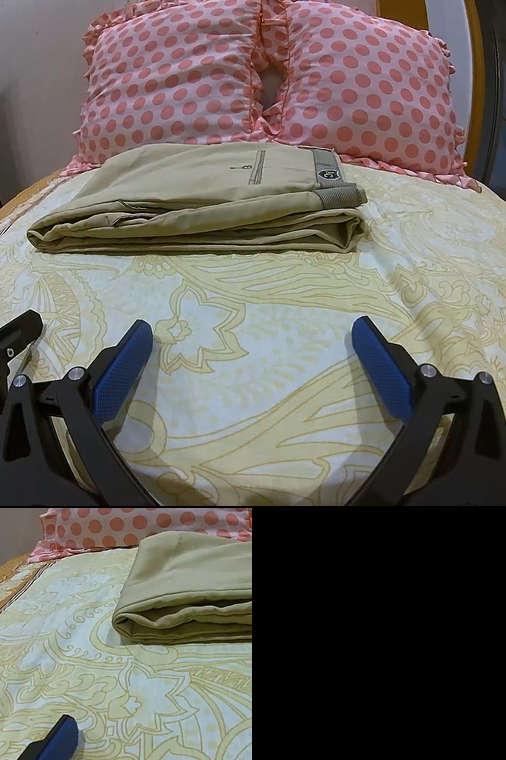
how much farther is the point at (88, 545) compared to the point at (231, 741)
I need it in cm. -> 35.4 cm
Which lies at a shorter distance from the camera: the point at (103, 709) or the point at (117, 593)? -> the point at (103, 709)
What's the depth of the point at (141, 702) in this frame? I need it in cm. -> 12.5 cm
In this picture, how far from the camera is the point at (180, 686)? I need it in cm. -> 13.1 cm
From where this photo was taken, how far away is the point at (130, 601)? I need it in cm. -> 16.6 cm
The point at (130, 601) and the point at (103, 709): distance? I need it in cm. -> 7.8 cm
